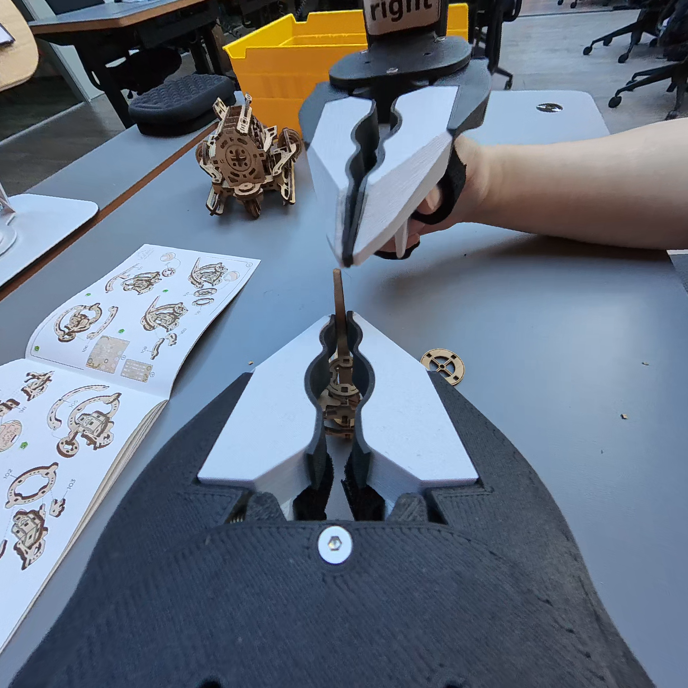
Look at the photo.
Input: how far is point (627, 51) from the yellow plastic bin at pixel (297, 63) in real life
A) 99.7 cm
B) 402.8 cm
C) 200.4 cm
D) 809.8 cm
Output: B)
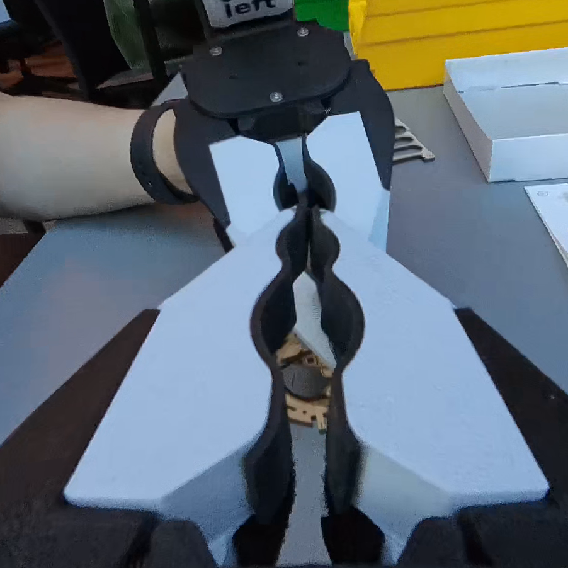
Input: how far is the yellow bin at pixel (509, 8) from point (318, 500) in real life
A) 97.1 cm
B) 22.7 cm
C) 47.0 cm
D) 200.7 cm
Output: C)
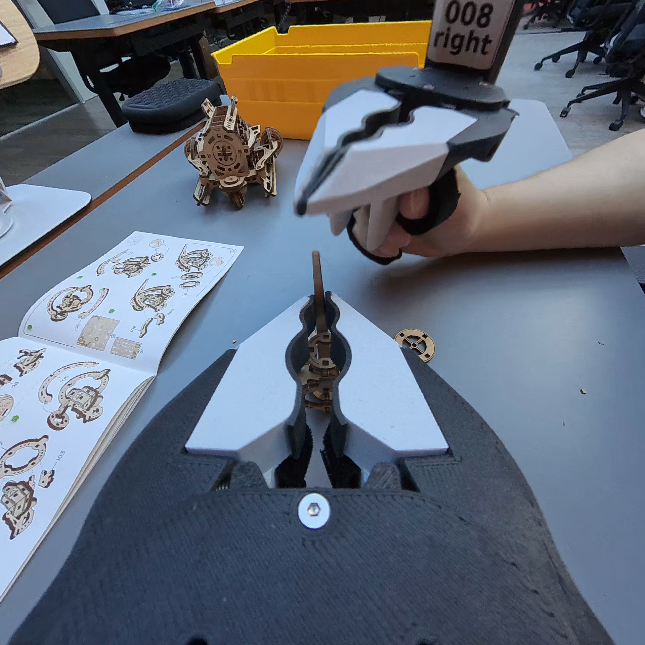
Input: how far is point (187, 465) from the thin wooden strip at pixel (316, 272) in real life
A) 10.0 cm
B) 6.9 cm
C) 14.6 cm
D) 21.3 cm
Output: A)
